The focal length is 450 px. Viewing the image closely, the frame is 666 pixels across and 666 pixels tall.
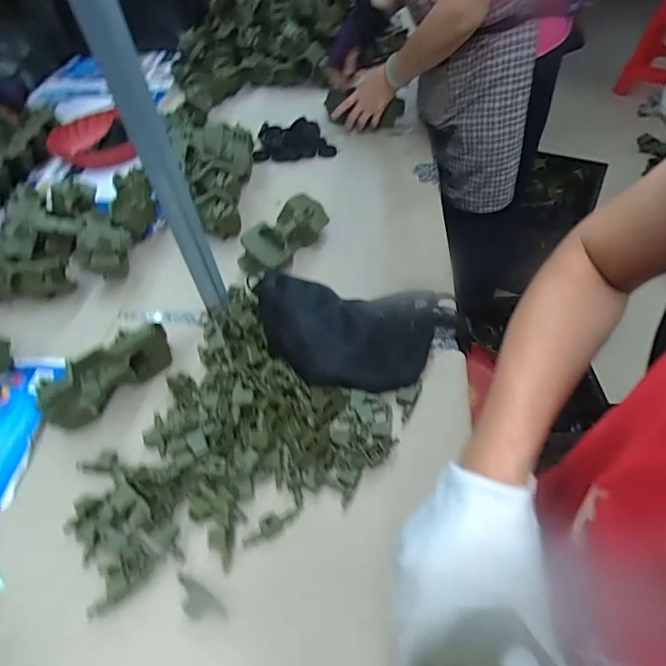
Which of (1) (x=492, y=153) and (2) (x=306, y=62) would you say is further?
(2) (x=306, y=62)

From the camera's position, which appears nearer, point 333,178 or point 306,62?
point 333,178

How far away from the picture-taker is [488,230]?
1450mm

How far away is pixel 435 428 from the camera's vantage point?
58.7cm

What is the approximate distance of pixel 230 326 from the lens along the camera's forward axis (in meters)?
0.66

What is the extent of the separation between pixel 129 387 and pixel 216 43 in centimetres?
123.8

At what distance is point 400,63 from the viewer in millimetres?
895

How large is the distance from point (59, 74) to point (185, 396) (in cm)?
134.9

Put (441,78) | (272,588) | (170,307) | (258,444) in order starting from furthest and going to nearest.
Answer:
1. (441,78)
2. (170,307)
3. (258,444)
4. (272,588)

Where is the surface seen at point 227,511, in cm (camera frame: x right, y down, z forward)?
(-12.2, 20.5, 52.2)

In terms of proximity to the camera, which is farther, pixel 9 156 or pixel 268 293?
pixel 9 156

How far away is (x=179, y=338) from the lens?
719 millimetres

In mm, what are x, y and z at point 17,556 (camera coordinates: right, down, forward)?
(-363, 257, 520)

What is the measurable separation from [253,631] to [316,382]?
0.29m

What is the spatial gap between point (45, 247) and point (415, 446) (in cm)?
76.3

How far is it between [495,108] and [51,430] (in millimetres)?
987

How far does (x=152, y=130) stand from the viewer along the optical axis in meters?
0.50

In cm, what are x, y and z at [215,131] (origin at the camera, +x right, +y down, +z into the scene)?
(-25.8, -44.0, 98.7)

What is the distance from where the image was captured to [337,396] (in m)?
0.62

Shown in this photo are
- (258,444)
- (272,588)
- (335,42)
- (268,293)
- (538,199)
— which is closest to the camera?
(272,588)

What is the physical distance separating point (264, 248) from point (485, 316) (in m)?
0.71

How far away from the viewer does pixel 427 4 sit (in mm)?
862

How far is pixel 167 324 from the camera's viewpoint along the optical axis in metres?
0.73
